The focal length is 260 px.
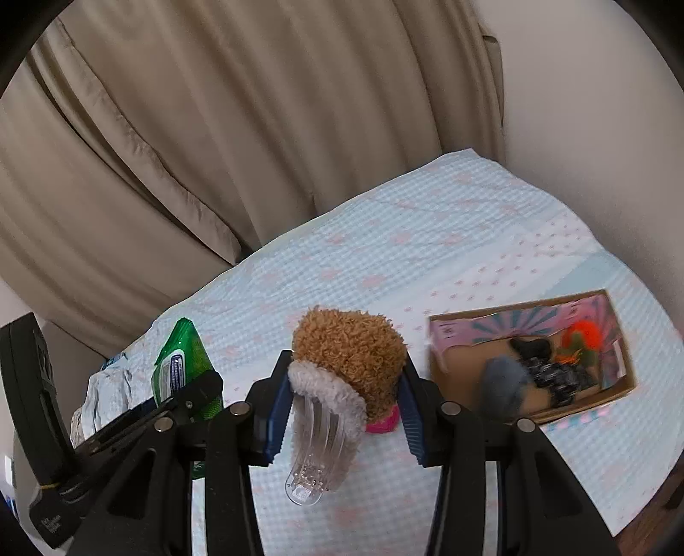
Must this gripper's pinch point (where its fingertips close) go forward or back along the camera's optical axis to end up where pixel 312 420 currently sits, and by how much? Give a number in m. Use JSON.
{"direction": "back", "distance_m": 0.022}

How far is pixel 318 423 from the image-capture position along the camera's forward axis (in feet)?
0.350

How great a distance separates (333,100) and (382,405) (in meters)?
0.784

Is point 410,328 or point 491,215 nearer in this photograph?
point 410,328

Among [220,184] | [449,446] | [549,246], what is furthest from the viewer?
[220,184]

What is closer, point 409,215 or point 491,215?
point 491,215

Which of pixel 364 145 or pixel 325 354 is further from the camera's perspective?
pixel 364 145

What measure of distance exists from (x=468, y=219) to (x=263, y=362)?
58.4 cm

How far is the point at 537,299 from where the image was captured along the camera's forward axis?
15.30 inches

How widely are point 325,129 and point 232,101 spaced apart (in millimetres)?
289

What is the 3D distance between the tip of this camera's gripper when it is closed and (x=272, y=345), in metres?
0.490

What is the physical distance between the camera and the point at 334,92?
59.6 cm

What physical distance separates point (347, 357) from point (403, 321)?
0.411 meters

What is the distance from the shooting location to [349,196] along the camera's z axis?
866 mm

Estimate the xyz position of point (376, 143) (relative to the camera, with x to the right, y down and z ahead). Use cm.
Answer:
(11.3, -46.3, 73.3)

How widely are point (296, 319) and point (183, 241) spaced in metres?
0.472

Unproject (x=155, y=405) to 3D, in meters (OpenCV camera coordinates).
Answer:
(-0.125, 0.077, 0.134)

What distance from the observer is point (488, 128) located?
698mm

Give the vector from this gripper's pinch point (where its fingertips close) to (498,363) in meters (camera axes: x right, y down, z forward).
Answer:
(0.222, 0.065, 0.185)

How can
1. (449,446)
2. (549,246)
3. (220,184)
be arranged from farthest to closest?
(220,184)
(549,246)
(449,446)

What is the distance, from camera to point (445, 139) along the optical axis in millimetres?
771

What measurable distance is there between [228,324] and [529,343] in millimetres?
704

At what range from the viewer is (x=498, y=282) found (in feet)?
1.467

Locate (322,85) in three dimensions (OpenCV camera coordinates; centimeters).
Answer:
(-5.1, -57.8, 57.4)

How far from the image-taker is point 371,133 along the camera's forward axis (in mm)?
705

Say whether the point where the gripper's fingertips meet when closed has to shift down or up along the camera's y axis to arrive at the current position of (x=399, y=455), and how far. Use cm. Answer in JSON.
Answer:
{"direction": "down", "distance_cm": 22.5}

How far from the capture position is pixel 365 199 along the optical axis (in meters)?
0.704
